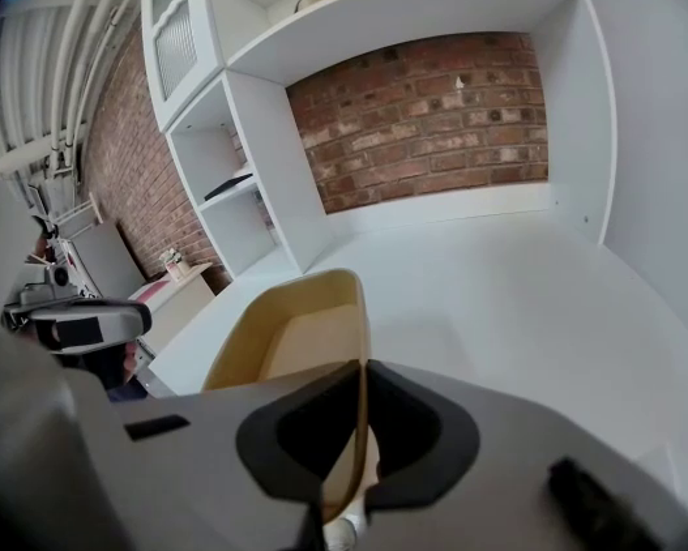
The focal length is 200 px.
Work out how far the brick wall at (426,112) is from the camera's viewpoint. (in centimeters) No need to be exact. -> around 44 centimeters
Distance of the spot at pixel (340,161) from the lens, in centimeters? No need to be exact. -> around 61 centimeters
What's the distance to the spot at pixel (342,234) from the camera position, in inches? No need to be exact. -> around 26 inches
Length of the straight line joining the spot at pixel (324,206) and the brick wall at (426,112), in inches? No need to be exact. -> around 19 inches
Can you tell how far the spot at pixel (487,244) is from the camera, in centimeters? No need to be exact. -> around 36 centimeters
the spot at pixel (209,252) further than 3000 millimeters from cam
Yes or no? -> no
